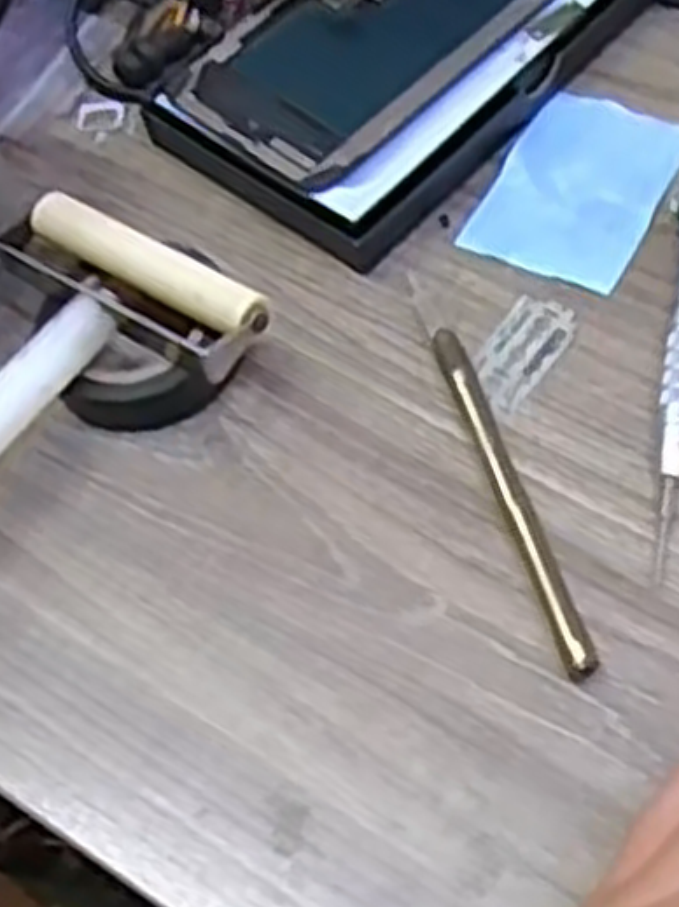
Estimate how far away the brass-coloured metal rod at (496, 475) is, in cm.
37.8
